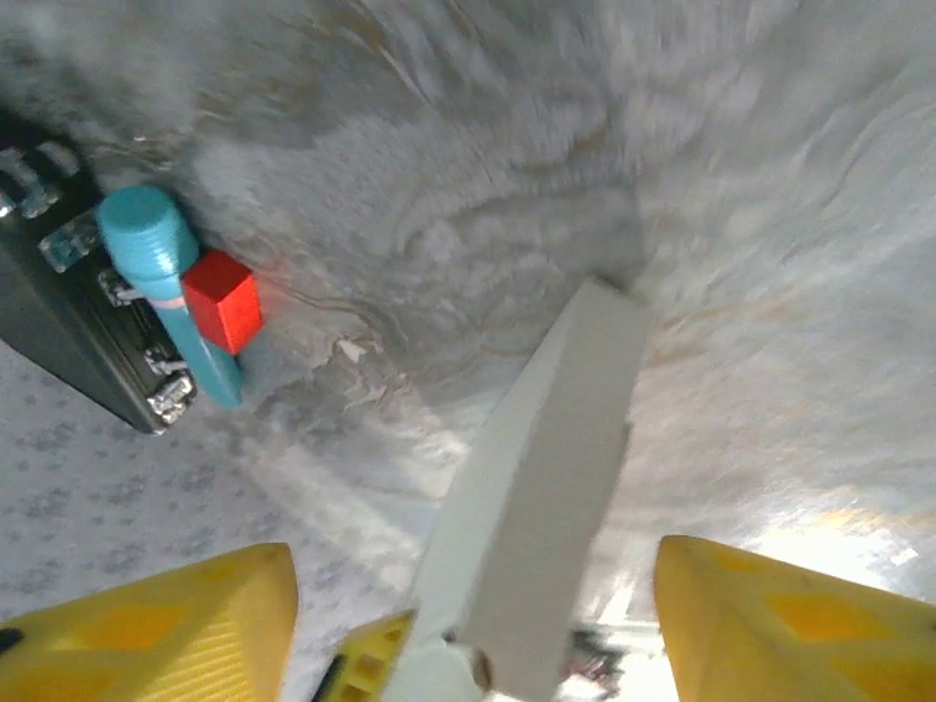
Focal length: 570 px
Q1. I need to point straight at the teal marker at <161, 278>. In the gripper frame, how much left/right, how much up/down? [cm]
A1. left: 17.7 cm; down: 2.9 cm

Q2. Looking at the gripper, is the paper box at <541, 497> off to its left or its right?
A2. right

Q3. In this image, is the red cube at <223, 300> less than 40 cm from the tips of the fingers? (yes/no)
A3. yes

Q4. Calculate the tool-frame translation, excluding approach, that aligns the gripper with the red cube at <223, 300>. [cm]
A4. left: 14.3 cm; down: 4.2 cm

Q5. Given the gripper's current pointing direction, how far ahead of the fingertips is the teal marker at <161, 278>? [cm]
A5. 24.4 cm

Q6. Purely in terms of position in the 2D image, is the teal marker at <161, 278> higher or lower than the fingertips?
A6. higher

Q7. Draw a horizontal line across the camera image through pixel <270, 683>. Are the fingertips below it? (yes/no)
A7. no

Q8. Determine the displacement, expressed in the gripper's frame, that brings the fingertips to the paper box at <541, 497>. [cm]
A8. right: 1.9 cm; down: 3.1 cm; forward: 5.5 cm

